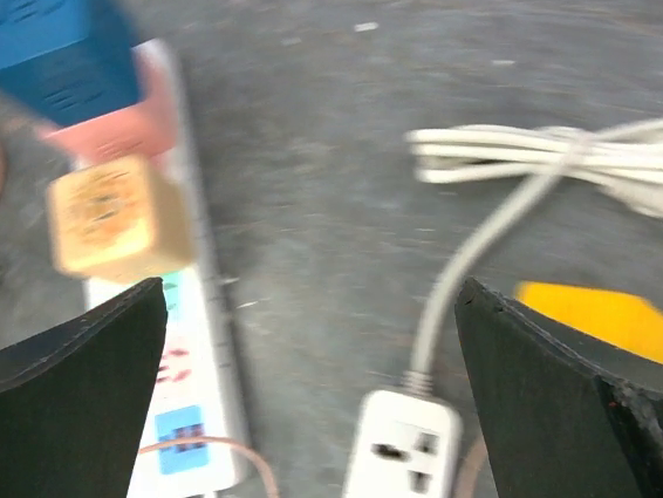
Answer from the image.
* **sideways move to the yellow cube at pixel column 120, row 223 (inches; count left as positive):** 4.0
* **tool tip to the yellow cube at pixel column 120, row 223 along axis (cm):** 8.8
